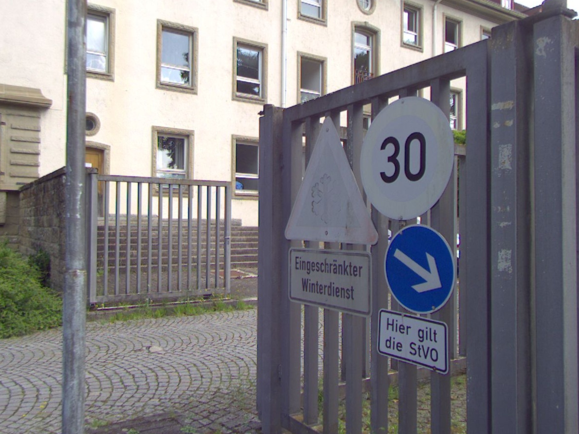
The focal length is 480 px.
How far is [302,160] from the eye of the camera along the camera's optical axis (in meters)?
3.07

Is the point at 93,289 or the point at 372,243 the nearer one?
the point at 372,243

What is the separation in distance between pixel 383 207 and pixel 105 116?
1404 cm

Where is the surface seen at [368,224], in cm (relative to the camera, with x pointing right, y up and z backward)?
(41, -4, -265)

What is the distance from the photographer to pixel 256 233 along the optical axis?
3.50 metres

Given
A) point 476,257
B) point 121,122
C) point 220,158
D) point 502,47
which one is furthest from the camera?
point 220,158

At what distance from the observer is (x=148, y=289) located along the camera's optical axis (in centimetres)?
847

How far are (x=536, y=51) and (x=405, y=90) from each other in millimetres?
604

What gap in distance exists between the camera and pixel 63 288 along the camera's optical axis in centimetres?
778

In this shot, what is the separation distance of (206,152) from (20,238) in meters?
6.94

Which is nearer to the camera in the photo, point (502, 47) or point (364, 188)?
point (502, 47)

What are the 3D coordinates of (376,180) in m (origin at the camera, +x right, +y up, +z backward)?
(0.44, 0.18, -2.57)

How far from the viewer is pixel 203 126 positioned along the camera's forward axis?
16.9 metres

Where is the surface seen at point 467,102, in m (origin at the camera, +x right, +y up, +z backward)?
(0.75, 0.47, -2.19)

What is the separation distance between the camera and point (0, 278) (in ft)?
22.9

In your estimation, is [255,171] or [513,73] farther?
[255,171]

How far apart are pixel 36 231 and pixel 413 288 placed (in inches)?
345

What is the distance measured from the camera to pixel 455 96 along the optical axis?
7.32 ft

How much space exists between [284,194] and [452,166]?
124 cm

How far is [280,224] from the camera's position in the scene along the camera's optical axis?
3.30m

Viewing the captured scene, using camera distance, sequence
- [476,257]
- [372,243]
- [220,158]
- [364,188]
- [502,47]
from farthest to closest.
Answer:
[220,158] → [372,243] → [364,188] → [476,257] → [502,47]

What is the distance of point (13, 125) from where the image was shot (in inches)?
513

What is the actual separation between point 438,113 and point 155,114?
1465cm
